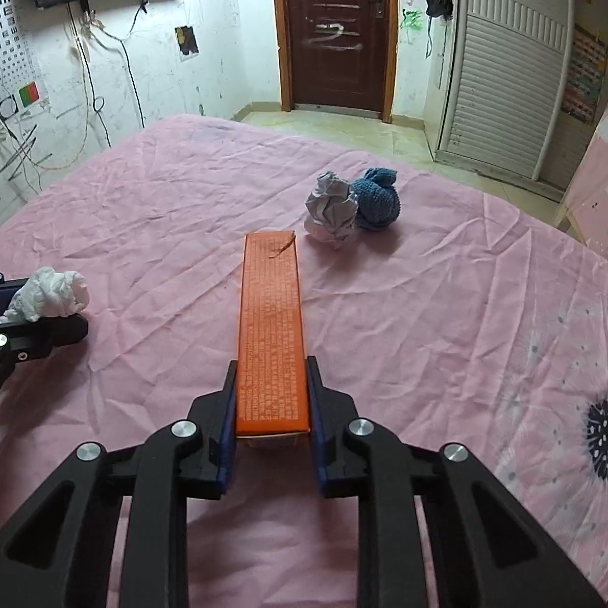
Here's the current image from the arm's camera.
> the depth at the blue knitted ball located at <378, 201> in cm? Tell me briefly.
About 16.8 cm from the camera.
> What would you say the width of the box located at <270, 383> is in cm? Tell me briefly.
2.3 cm or so.
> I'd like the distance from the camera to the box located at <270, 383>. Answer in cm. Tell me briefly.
I'd say 10.1 cm.
